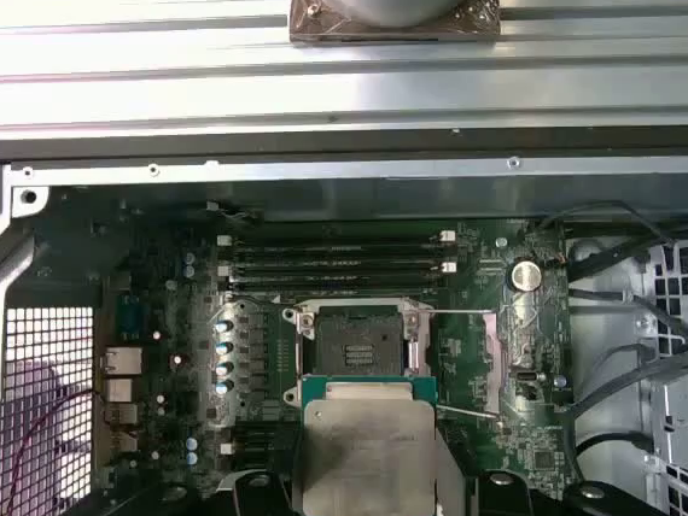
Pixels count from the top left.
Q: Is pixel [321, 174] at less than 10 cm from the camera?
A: no
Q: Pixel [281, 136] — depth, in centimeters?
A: approx. 18.3 cm
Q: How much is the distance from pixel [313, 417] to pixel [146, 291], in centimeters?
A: approx. 21.6 cm
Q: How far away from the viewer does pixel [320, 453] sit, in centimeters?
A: approx. 15.5 cm
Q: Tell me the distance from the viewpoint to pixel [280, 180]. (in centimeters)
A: approx. 18.5 cm
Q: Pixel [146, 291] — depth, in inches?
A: approx. 12.9 in
